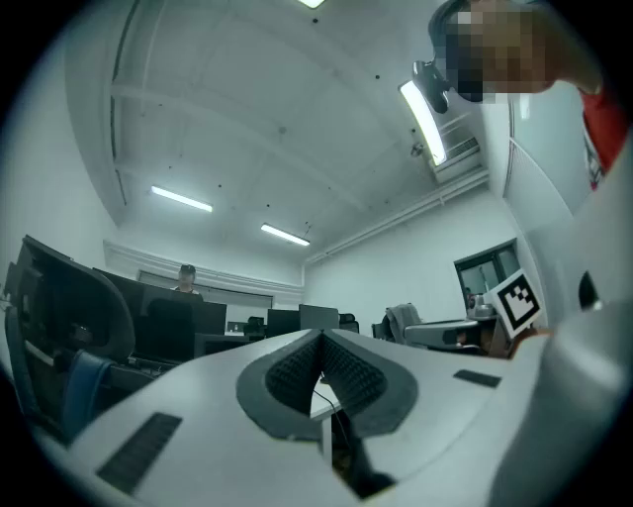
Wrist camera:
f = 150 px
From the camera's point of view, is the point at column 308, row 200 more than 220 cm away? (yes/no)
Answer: Yes.
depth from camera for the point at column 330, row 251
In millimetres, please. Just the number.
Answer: 3791
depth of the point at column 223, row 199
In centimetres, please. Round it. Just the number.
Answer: 281
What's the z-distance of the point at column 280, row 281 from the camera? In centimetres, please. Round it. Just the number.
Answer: 400
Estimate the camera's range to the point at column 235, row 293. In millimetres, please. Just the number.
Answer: 3670
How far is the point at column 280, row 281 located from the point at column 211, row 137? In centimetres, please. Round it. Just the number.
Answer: 354
